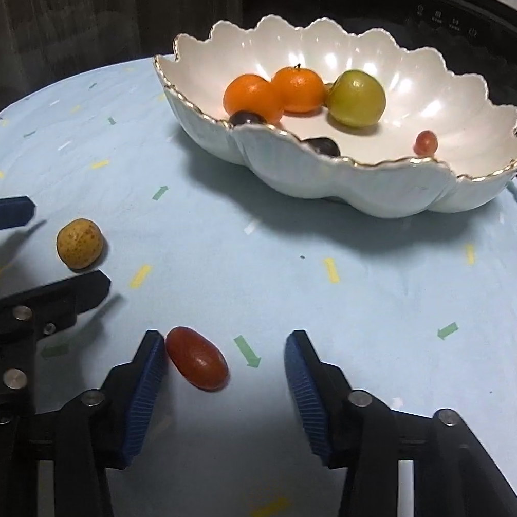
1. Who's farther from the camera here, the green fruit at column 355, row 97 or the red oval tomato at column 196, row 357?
green fruit
